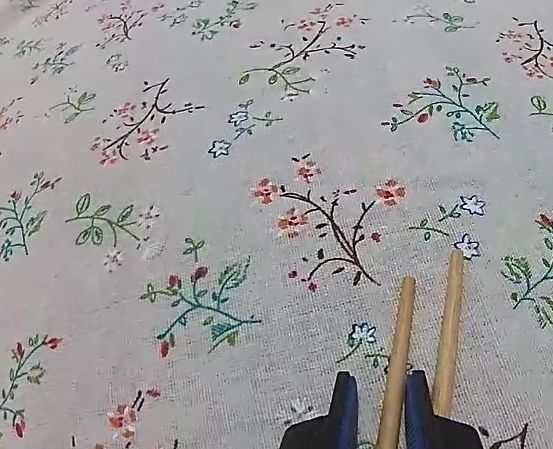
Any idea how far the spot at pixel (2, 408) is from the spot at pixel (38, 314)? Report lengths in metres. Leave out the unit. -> 0.038
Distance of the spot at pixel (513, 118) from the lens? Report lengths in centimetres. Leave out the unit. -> 16.5
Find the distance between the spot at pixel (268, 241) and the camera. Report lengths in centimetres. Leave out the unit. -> 15.1
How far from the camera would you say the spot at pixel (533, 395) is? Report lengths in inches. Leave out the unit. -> 4.1
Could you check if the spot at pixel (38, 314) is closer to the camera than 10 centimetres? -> No
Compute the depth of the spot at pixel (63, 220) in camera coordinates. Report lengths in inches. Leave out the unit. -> 7.0
